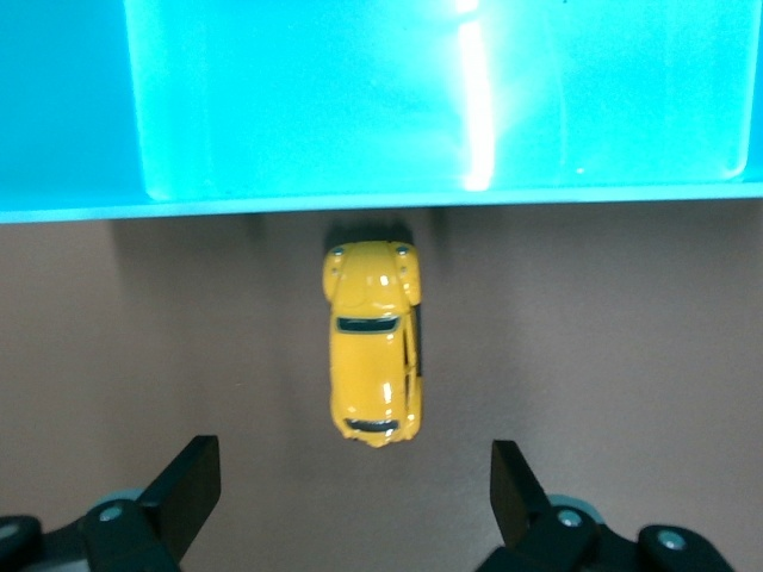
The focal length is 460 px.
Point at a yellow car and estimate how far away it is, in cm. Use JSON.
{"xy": [372, 285], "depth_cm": 22.1}
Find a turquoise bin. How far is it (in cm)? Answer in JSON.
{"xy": [147, 107], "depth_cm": 24.6}
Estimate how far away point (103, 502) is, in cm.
28.7
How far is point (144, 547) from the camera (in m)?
0.088
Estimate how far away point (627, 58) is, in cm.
21.5
